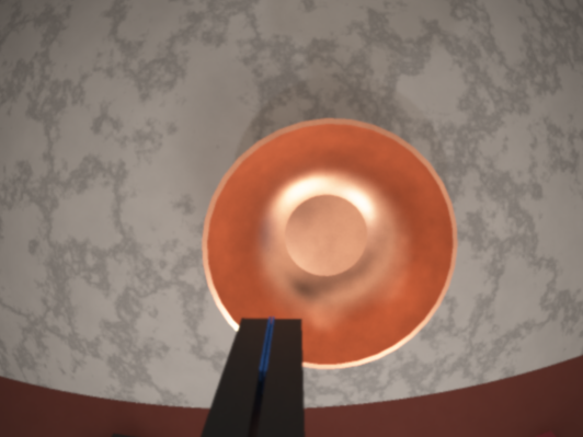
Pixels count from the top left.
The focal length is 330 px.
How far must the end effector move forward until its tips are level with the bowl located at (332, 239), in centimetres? 11.2
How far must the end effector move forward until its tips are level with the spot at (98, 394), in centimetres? 11.4
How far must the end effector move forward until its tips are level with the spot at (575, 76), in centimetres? 11.8
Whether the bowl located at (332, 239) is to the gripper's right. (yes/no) yes
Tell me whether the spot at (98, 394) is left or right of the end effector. left
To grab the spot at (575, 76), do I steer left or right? right
